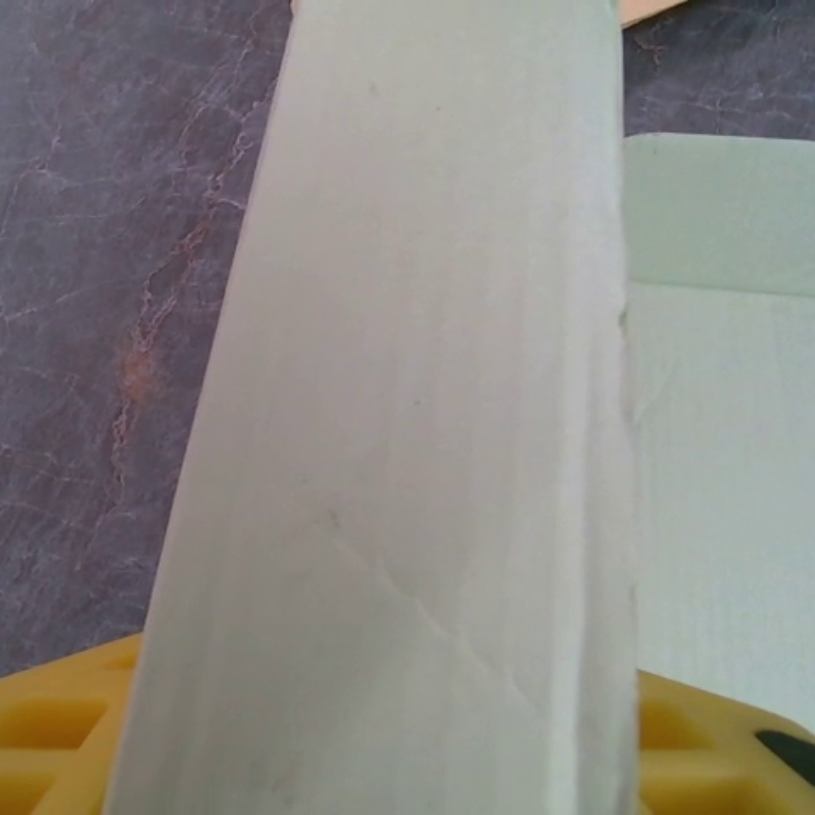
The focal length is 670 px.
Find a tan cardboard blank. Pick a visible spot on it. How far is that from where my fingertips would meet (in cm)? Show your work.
Where the fingertips would meet: at (334, 656), depth ≈ 9.4 cm
Tan cardboard blank: at (389, 627), depth ≈ 5.7 cm
Forward = object depth − fingertip depth = 5.7 − 9.4 = -3.7 cm
Right of the fingertips ≈ 0.4 cm
Down from the fingertips ≈ -1.6 cm
Straight-line distance = √(forward² + right² + down²) = √((-3.7)² + 0.4² + (-1.6)²) = 4.1 cm
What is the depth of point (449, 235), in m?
0.072
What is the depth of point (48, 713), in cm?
7.1
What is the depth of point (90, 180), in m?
0.211
